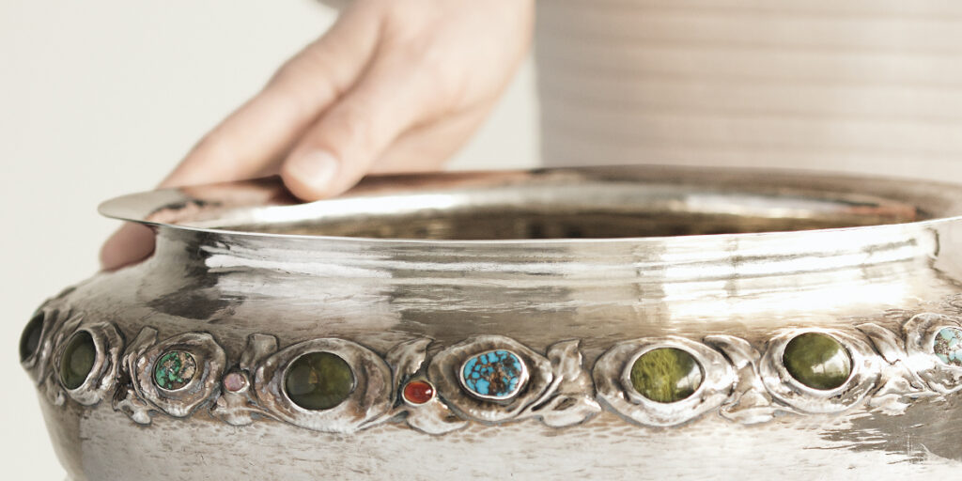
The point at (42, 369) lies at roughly 49.8 cm from the camera.
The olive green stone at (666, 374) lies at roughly 42.8 cm from the camera.
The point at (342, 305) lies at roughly 44.8 cm from the camera.
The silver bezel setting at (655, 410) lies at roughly 42.7 cm from the camera.
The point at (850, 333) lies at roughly 44.6 cm from the camera.
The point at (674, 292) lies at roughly 44.4 cm from the camera.
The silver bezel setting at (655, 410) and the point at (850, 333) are 6.5 cm apart.
